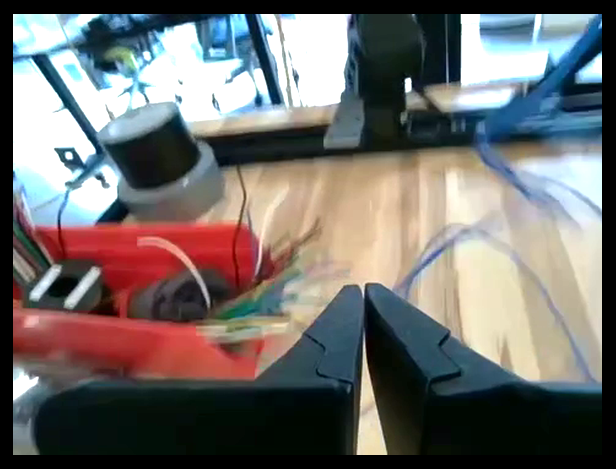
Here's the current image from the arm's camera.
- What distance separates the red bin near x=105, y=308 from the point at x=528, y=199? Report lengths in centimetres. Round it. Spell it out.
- Forty-four centimetres
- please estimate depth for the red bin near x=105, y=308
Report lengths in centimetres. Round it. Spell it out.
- Thirty-eight centimetres
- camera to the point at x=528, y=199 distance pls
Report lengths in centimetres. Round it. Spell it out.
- Forty-one centimetres
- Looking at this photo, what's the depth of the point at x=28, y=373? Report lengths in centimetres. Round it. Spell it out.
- Thirty-six centimetres
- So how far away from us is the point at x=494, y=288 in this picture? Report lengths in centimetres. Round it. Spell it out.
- Thirty-four centimetres
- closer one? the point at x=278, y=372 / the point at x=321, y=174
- The point at x=278, y=372
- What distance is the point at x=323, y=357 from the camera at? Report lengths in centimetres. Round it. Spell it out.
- Six centimetres
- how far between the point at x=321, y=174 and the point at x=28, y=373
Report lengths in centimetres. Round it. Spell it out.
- Thirty-eight centimetres
